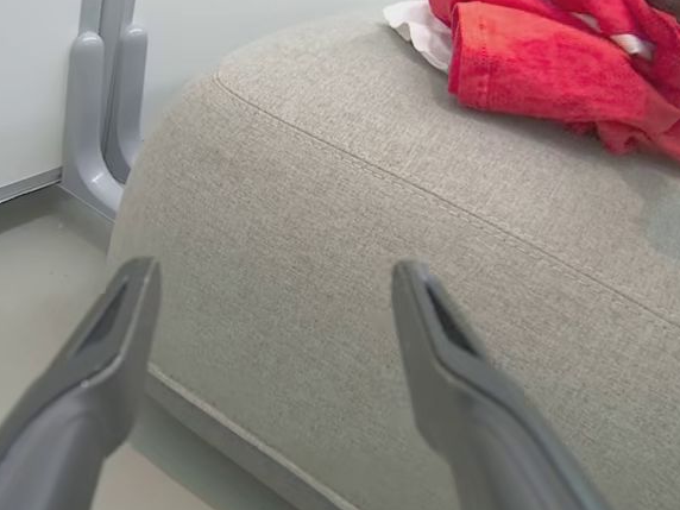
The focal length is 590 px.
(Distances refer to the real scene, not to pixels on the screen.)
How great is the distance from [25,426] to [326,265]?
0.259 m

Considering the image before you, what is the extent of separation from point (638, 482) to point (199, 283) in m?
0.256

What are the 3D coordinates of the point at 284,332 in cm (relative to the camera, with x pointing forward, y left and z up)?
(34.5, 3.2, -4.6)

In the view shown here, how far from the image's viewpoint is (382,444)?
348mm

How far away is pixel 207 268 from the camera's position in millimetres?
351

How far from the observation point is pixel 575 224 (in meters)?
0.319

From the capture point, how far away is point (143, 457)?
1.554ft

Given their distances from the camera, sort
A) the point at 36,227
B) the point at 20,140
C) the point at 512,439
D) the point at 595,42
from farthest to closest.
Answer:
the point at 36,227 > the point at 20,140 > the point at 595,42 > the point at 512,439

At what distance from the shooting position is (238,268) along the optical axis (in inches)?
13.44

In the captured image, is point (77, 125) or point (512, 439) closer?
point (512, 439)

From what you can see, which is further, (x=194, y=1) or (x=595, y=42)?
(x=194, y=1)

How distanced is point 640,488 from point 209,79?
1.076 ft

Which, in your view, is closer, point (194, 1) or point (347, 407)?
point (347, 407)

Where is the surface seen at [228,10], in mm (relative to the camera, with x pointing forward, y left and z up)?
(750, 145, 325)

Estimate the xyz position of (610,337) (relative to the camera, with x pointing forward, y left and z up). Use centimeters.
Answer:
(29.9, -13.0, -4.0)

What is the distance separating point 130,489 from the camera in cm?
44.8

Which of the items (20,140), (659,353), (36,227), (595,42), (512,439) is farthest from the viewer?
(36,227)

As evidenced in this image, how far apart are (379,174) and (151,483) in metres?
0.320

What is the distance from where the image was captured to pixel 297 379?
354 mm

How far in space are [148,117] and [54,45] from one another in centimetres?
19.8

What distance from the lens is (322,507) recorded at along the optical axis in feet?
1.334

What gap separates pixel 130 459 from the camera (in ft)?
1.533

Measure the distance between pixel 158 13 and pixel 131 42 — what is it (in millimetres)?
58
